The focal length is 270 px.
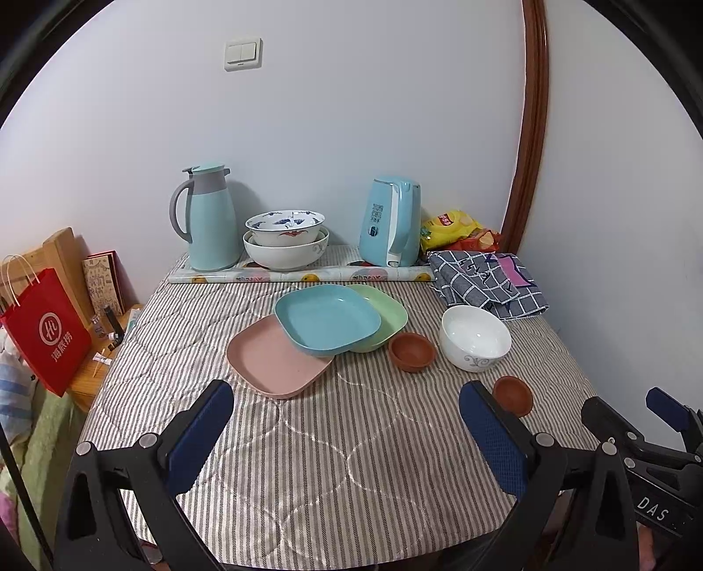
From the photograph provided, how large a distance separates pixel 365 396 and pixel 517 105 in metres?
0.879

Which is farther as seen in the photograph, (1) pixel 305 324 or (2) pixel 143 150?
(2) pixel 143 150

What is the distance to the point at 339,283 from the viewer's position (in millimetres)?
561

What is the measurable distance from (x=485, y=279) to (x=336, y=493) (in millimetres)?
509

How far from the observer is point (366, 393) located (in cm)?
34.9

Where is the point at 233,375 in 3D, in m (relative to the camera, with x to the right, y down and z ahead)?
(-0.162, 0.099, 0.354)

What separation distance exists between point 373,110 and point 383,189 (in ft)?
0.735

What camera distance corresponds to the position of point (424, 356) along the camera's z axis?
0.392 m

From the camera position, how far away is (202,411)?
8.0cm

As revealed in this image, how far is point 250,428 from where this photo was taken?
0.954ft

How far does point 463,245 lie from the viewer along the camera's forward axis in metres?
0.623

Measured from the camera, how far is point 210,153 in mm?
527

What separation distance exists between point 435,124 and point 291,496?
79.9 centimetres

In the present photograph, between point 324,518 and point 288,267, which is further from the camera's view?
point 288,267

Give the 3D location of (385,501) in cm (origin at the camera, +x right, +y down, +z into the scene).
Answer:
(4.1, 21.0, 23.2)

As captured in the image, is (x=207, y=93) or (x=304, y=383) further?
(x=207, y=93)

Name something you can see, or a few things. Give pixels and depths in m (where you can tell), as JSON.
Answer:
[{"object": "folded checked cloth", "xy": [488, 283], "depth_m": 0.533}, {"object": "blue kettle", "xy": [391, 222], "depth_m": 0.545}, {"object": "teal thermos", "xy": [209, 218], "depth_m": 0.502}, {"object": "red bag", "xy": [46, 334]}, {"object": "white bowl", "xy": [475, 338], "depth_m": 0.417}]

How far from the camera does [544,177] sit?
561 millimetres
